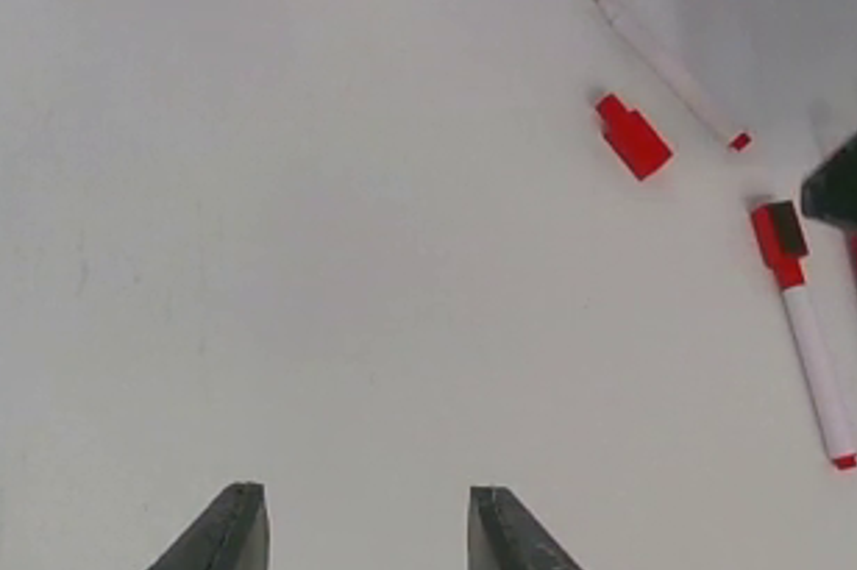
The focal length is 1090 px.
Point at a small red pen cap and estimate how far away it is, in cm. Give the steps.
Pixel: (777, 229)
Endpoints: (769, 204), (797, 286)
Span in pixels = sqrt((797 - 769)**2 + (286 - 204)**2) = 87 px
Physical span ~ 3.3 cm
Depth = focal length * physical span / span in pixels = 1090 * 3.3 / 87 = 41.3 cm
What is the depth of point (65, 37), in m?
0.389
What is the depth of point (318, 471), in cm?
37.1
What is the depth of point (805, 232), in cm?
42.3
